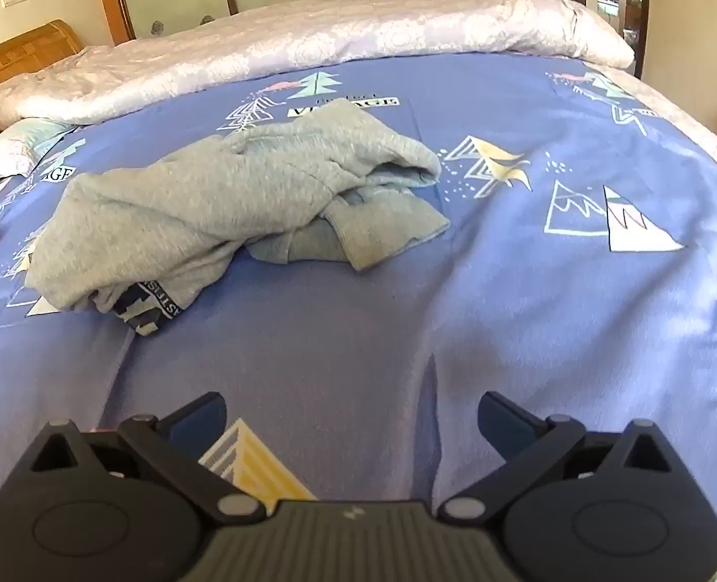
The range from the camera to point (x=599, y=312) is 23.0 centimeters.
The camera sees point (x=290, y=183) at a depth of 26.7 centimeters.
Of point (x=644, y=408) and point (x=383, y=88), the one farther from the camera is point (x=383, y=88).
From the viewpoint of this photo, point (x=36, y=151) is 68.1 centimeters away.
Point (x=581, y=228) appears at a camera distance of 29.0 centimeters.
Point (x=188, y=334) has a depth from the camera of 24.9 centimeters.
